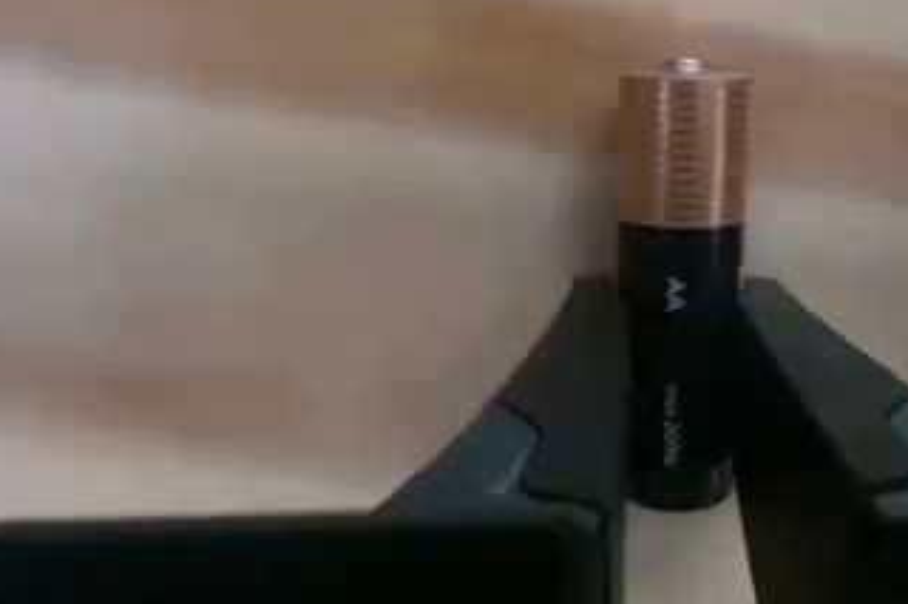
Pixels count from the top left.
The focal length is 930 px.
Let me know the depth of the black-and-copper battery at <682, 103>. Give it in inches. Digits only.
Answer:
3.8
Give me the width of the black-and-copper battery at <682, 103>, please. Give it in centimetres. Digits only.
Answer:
1.3
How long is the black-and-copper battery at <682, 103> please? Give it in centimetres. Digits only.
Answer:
5.0
